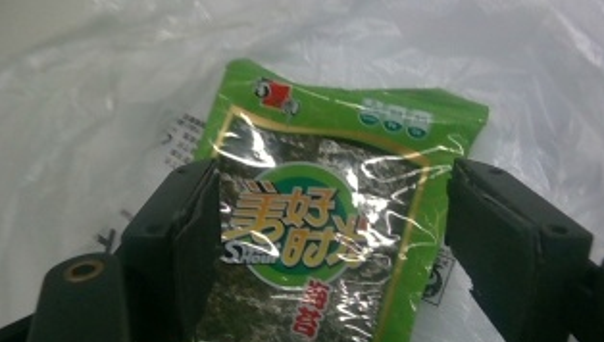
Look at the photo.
Give the depth of the spot at (374, 325) relative to the camera. In inches, please. Reply in plain English.
Looking through the camera, the spot at (374, 325) is about 5.8 in away.
Distance of the green snack packet @ (326, 231) from the lens? In inches, please. Reply in plain English.
The green snack packet @ (326, 231) is at a depth of 6.4 in.
What's the range from the camera to the spot at (399, 22)? In inches, please. Reply in plain English.
The distance between the lens and the spot at (399, 22) is 7.9 in.
which of the spot at (385, 316) and the spot at (239, 54) does the camera see from farther away
Reply in plain English.
In terms of distance to the camera, between the spot at (385, 316) and the spot at (239, 54) the larger belongs to the spot at (239, 54).
